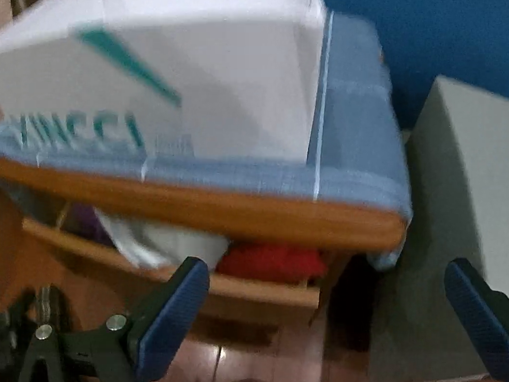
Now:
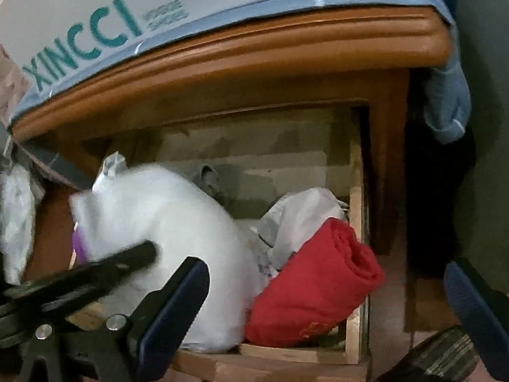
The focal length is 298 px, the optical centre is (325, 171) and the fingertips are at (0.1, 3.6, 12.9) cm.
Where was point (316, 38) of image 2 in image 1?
[305, 219]
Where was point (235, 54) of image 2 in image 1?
[233, 212]
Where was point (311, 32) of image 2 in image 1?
[303, 215]
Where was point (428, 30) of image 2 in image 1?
[390, 228]
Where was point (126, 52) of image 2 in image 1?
[129, 164]
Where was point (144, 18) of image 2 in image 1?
[151, 139]
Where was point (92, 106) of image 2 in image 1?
[83, 193]
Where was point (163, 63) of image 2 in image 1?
[166, 193]
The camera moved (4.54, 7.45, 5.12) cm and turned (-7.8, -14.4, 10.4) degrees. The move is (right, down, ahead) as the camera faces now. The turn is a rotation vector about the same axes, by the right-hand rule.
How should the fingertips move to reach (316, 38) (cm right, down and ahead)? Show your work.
Same point in image 1: (305, 219)
Lens distortion: too large to triangulate
Depth ≈ 14.6 cm
Right of the camera ≈ -0.5 cm
Down from the camera ≈ -7.0 cm
Offset = (right, down, depth) - fingertips = (-0.5, -7.0, 14.6) - (0.1, 3.6, 12.9) = (-0.6, -10.6, 1.7) cm
Between the fingers? no
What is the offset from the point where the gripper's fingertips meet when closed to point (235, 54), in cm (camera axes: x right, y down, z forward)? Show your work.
Same point in image 1: (233, 212)
Lens distortion: too large to triangulate
Depth ≈ 15.4 cm
Right of the camera ≈ -5.1 cm
Down from the camera ≈ -6.6 cm
Offset = (right, down, depth) - fingertips = (-5.1, -6.6, 15.4) - (0.1, 3.6, 12.9) = (-5.2, -10.2, 2.5) cm
Between the fingers? no
